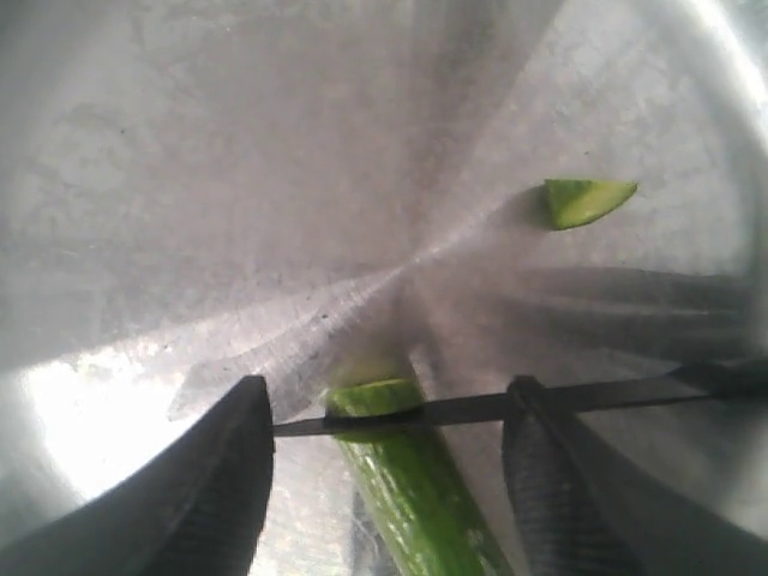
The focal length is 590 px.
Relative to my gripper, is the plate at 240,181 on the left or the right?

I'm going with left.

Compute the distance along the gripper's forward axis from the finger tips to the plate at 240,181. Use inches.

I'd say 2.4 inches.

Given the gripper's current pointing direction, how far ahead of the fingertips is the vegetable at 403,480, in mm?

Estimated 15 millimeters.

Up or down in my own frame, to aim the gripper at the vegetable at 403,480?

The gripper should go down.

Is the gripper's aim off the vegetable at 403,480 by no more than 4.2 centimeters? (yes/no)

yes

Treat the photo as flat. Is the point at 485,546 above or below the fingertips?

The point at 485,546 appears below the fingertips in the photo.

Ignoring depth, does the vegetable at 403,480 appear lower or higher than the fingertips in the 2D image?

The vegetable at 403,480 is lower in the 2D image.

